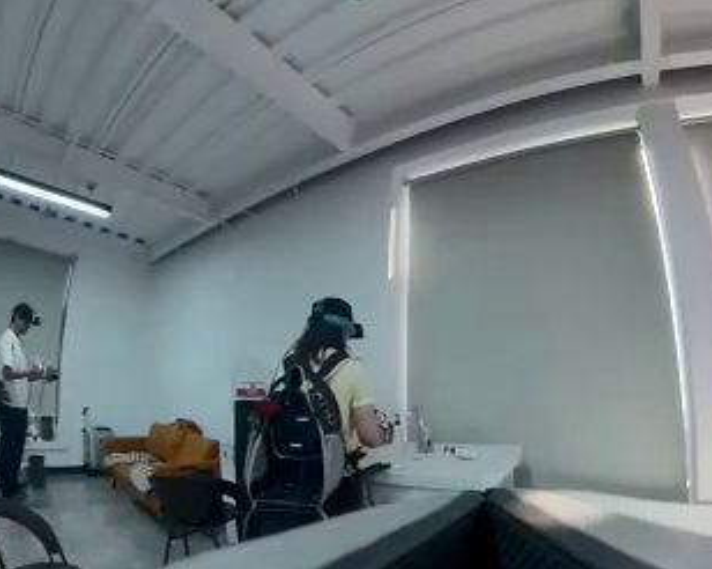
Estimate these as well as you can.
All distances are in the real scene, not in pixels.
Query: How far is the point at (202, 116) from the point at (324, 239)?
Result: 1.27 m.
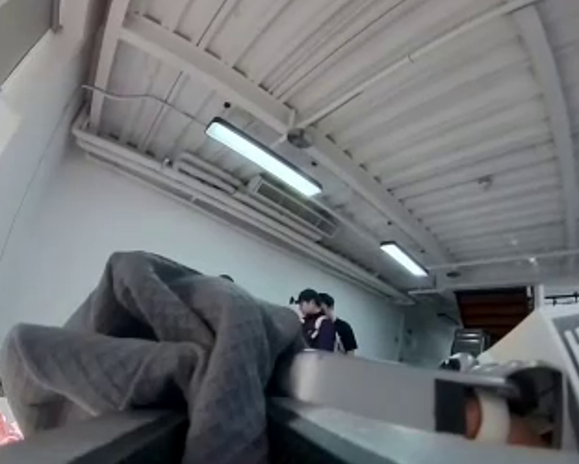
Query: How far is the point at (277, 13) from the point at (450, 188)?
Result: 2.30 m.
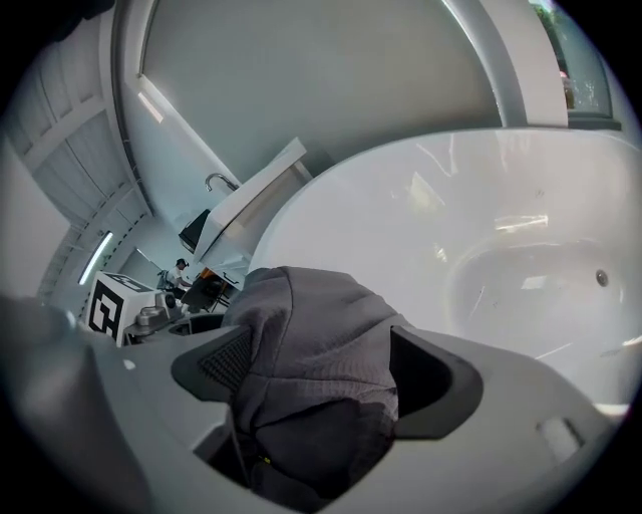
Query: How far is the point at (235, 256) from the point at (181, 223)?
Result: 1.92 m.
